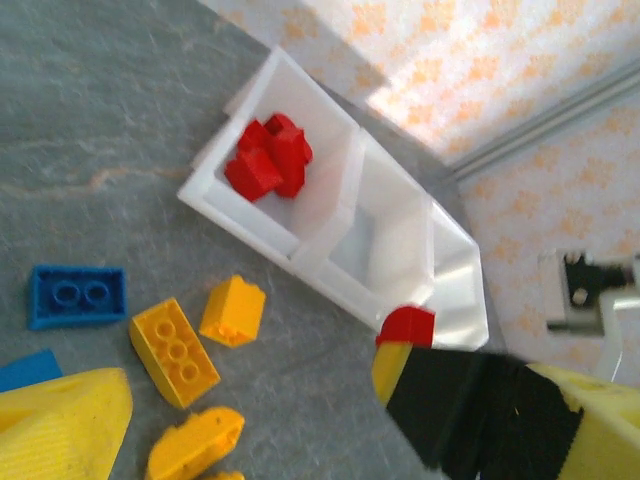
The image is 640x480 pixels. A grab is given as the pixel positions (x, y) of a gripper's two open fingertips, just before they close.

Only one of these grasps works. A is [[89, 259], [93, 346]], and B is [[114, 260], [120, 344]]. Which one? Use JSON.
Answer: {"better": "A", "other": "blocked"}

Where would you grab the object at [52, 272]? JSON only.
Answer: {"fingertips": [[73, 259], [75, 346]]}

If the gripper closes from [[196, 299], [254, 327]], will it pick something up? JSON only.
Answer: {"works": true}

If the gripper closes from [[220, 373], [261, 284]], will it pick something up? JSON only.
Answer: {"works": true}

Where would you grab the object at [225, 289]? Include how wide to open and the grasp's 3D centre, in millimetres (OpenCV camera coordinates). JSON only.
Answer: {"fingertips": [[190, 297], [259, 333]], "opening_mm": 65, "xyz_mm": [-69, 59, 305]}

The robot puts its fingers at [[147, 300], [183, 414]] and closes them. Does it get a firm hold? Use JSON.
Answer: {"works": true}

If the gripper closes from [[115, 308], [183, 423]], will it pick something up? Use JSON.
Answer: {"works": false, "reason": "blocked"}

